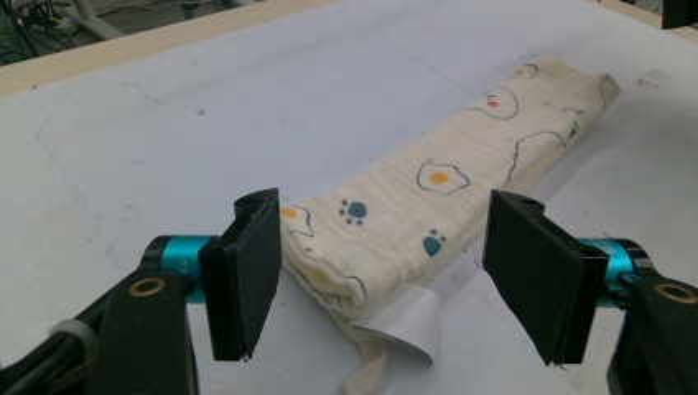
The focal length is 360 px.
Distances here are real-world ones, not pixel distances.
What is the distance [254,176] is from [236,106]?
75mm

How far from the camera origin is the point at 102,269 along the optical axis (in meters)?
0.177

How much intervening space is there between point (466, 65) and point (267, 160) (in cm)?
22.3

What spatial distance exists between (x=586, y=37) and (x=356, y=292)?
441 millimetres

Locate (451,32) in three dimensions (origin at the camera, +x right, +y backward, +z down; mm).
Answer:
(110, -383, -178)

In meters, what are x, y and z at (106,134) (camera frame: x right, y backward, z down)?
(-0.163, -0.237, -0.043)

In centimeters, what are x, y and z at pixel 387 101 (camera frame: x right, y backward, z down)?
(3.1, -29.1, -7.9)

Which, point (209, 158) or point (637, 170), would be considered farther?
point (637, 170)

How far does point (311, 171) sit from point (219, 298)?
16.6 centimetres

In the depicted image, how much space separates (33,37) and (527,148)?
1.706 m

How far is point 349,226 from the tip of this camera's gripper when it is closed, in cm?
6.9

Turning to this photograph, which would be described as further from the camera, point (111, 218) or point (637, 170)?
point (637, 170)

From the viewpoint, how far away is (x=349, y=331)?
165 mm

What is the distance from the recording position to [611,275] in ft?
0.238

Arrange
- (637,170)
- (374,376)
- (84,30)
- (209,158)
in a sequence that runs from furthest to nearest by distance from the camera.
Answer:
1. (84,30)
2. (637,170)
3. (209,158)
4. (374,376)

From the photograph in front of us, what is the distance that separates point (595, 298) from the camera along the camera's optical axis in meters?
0.070

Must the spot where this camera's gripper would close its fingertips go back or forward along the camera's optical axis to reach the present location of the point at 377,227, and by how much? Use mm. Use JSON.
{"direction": "forward", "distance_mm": 66}

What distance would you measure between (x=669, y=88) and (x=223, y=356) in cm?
46.5

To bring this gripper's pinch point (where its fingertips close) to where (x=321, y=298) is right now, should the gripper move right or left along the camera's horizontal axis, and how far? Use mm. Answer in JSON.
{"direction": "left", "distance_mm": 22}

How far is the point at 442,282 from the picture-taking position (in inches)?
7.55

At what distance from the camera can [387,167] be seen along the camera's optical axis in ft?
0.697

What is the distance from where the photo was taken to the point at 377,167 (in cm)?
21.2

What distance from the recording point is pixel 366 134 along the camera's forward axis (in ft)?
0.859

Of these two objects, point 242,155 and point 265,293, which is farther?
point 242,155

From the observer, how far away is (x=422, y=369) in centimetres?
16.2

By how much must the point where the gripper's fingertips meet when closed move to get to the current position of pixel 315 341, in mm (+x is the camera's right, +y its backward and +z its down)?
(-25, -52, 59)

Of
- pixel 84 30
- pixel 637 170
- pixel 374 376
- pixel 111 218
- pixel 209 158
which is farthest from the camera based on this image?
pixel 84 30
